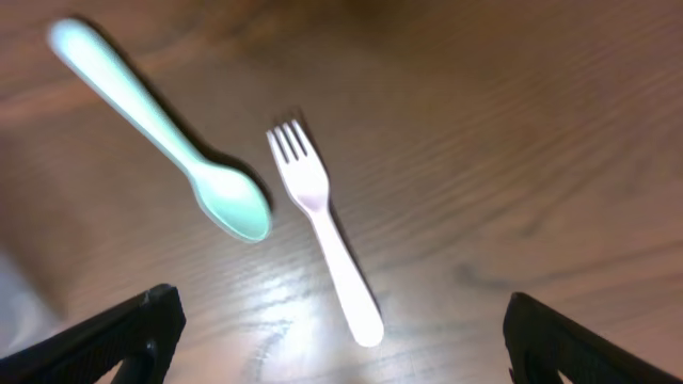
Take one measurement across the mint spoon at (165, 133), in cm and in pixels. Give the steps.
Physical span ≈ 16.4 cm
Edge pixels: (55, 23), (266, 234)
Apparent span = √((266 - 55)² + (234 - 23)²) = 298 px
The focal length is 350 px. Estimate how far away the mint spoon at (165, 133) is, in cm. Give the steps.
Depth = focal length × physical span / apparent span = 350 × 16.4 / 298 = 19.3 cm
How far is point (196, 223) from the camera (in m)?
0.22
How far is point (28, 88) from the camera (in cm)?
19.4
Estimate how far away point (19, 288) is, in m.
0.22
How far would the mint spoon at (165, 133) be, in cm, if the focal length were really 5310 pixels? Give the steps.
Depth = focal length × physical span / apparent span = 5310 × 16.4 / 298 = 292.2 cm
